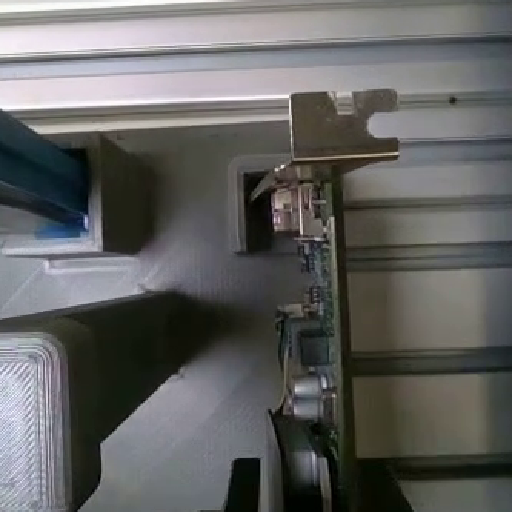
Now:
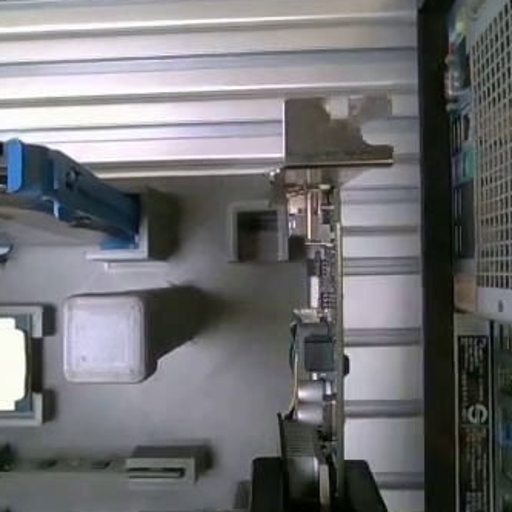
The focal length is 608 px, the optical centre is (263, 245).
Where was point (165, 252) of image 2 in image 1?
[133, 242]
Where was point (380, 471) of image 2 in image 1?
out of view
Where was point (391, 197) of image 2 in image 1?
[476, 154]
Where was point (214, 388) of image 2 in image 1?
[213, 444]
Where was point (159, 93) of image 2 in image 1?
[123, 7]
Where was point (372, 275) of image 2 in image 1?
[444, 271]
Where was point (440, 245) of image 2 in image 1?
out of view
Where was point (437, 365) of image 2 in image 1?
out of view
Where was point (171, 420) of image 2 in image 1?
[149, 493]
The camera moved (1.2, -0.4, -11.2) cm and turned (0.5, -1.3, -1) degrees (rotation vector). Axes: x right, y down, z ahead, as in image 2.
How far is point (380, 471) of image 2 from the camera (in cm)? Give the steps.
In image 1: out of view, so can't triangulate
Depth ≈ 33.1 cm
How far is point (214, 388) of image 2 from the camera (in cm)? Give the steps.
In image 1: (213, 444)
Lens distortion: small
Corrected for the turn = (213, 444) rotated by (-0.5, 1.3, 1) degrees = (223, 449)
Shift in y = 449 − 388 = 61 px
Pixels from centre = 449 − 245 = 204 px
Depth = (focal length × move down − pixels from centre × move ahead) / shift = (608 × (-0.4) − 204 × (-11.2)) / 61 = (-243.2 − (-2284.8)) / 61 = 2041.6 / 61 = 33.5 cm
